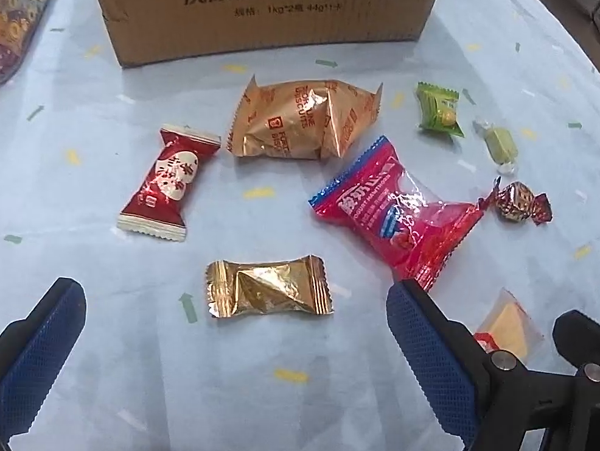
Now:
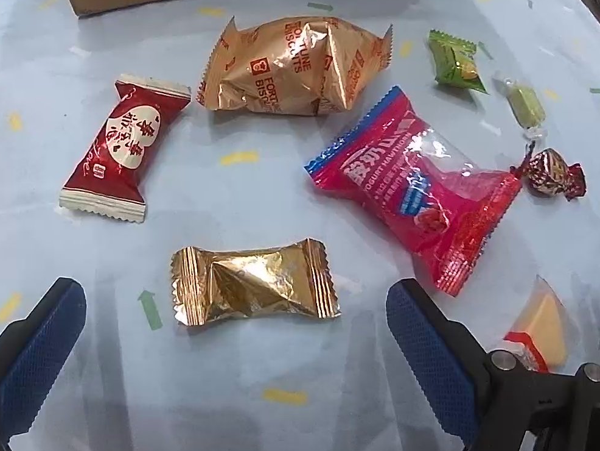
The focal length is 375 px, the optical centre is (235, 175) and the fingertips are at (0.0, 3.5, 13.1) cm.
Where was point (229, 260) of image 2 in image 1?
[250, 270]
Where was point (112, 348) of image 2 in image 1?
[157, 338]
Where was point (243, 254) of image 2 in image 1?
[261, 265]
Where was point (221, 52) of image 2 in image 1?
[245, 106]
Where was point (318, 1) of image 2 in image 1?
[325, 58]
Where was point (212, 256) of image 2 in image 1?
[238, 267]
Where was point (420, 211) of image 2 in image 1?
[394, 235]
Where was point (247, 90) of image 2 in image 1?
[266, 141]
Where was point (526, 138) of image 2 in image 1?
[499, 172]
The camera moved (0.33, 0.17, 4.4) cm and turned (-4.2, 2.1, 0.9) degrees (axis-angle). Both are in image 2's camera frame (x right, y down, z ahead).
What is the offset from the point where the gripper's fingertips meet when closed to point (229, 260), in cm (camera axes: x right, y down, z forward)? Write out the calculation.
In image 1: (250, 270)
Lens distortion: small
With the camera's turn undone = (250, 270) rotated by (4.2, -2.1, -0.9) degrees = (237, 241)
Shift in y = 241 - 260 = -19 px
Pixels from centre = 241 - 175 = 66 px
Depth = (focal length * move down - pixels from centre * move ahead) / shift = (375 * 0.17 - 66 * 4.4) / (-19) = (63.75 - 290.4) / (-19) = -226.65 / (-19) = 11.9 cm
Right of the camera = (x - centre x) * depth / focal length = (229 - 235) * 11.9 / 375 = -0.2 cm
Down from the camera = (y - centre y) * depth / focal length = (260 - 175) * 11.9 / 375 = 2.7 cm
From the fingertips = (right, down, depth) - fingertips = (-0.2, 2.7, 11.9) - (0.0, 3.5, 13.1) = (-0.2, -0.8, -1.2) cm
If I closed now, would that point be between the fingertips? maybe
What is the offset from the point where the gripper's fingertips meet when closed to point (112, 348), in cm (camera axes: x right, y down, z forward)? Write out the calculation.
In image 1: (157, 338)
Lens distortion: too large to triangulate
Depth ≈ 12.0 cm
Right of the camera ≈ -4.4 cm
Down from the camera ≈ 6.2 cm
From the fingertips = (right, down, depth) - fingertips = (-4.4, 6.2, 12.0) - (0.0, 3.5, 13.1) = (-4.4, 2.7, -1.1) cm
If I closed now, would that point be between the fingertips? no
